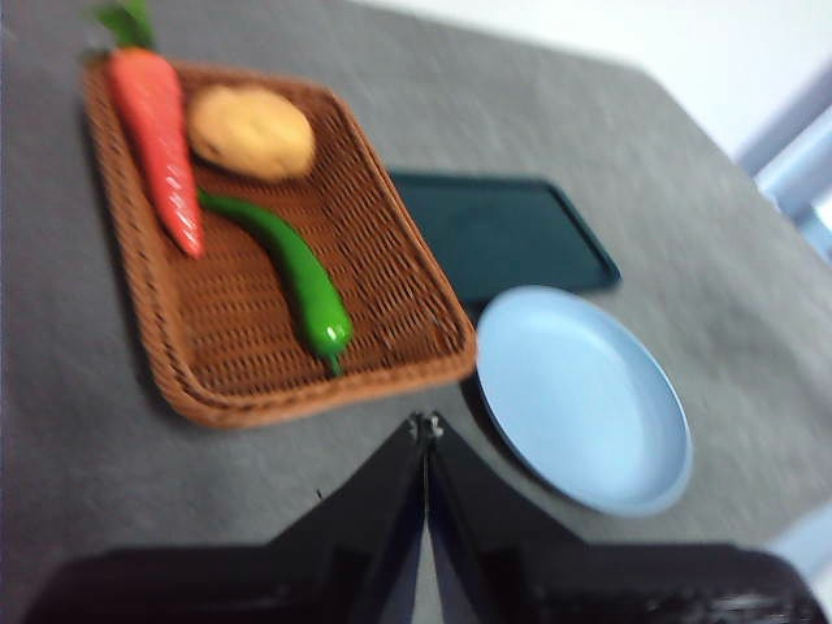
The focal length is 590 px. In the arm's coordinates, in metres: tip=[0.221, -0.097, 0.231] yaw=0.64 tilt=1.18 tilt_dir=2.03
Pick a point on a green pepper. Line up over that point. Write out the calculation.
Green pepper: pixel (289, 271)
Spot straight below the gripper: below the picture
Gap right in the picture ≈ -0.024 m
Gap up in the picture ≈ 0.230 m
Picture right, in the arm's axes = (cos(yaw), sin(yaw)) = (cos(0.64), sin(0.64)) = (0.802, 0.597)
Picture up, in the arm's axes = (-sin(yaw), cos(yaw)) = (-0.597, 0.802)
Move = gap right × picture right + gap up × picture up = -0.024 × (0.802, 0.597) + 0.230 × (-0.597, 0.802) = (-0.157, 0.170) m
New position = tip + move = (0.221, -0.097) + (-0.157, 0.170) = (0.064, 0.073) m
Distance to move = √((-0.157)² + 0.170²) = 0.231 m
Lined up to begin with (within 0.02 m)? 0.231 ≥ 0.02, so no
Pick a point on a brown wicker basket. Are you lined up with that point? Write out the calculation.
Brown wicker basket: pixel (390, 273)
Spot straight below the gripper: below the picture
Gap right in the picture ≈ 0.046 m
Gap up in the picture ≈ 0.258 m
Picture right, in the arm's axes = (cos(yaw), sin(yaw)) = (cos(0.64), sin(0.64)) = (0.802, 0.597)
Picture up, in the arm's axes = (-sin(yaw), cos(yaw)) = (-0.597, 0.802)
Move = gap right × picture right + gap up × picture up = 0.046 × (0.802, 0.597) + 0.258 × (-0.597, 0.802) = (-0.117, 0.234) m
New position = tip + move = (0.221, -0.097) + (-0.117, 0.234) = (0.104, 0.137) m
Distance to move = √((-0.117)² + 0.234²) = 0.262 m
Lined up (within 0.02 m)? 0.262 ≥ 0.02, so no
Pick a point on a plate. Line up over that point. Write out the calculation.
Plate: pixel (583, 395)
Spot straight below the gripper: below the picture
Gap right in the picture ≈ 0.233 m
Gap up in the picture ≈ 0.231 m
Picture right, in the arm's axes = (cos(yaw), sin(yaw)) = (cos(0.64), sin(0.64)) = (0.802, 0.597)
Picture up, in the arm's axes = (-sin(yaw), cos(yaw)) = (-0.597, 0.802)
Move = gap right × picture right + gap up × picture up = 0.233 × (0.802, 0.597) + 0.231 × (-0.597, 0.802) = (0.049, 0.324) m
New position = tip + move = (0.221, -0.097) + (0.049, 0.324) = (0.270, 0.227) m
Distance to move = √(0.049² + 0.324²) = 0.328 m
Lined up to begin with (within 0.02 m)? 0.328 ≥ 0.02, so no
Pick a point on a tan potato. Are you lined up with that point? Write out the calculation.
Tan potato: pixel (251, 129)
Spot straight below the gripper: below the picture
Gap right in the picture ≈ -0.074 m
Gap up in the picture ≈ 0.317 m
Picture right, in the arm's axes = (cos(yaw), sin(yaw)) = (cos(0.64), sin(0.64)) = (0.802, 0.597)
Picture up, in the arm's axes = (-sin(yaw), cos(yaw)) = (-0.597, 0.802)
Move = gap right × picture right + gap up × picture up = -0.074 × (0.802, 0.597) + 0.317 × (-0.597, 0.802) = (-0.249, 0.210) m
New position = tip + move = (0.221, -0.097) + (-0.249, 0.210) = (-0.028, 0.113) m
Distance to move = √((-0.249)² + 0.210²) = 0.326 m
Lined up (within 0.02 m)? 0.326 ≥ 0.02, so no
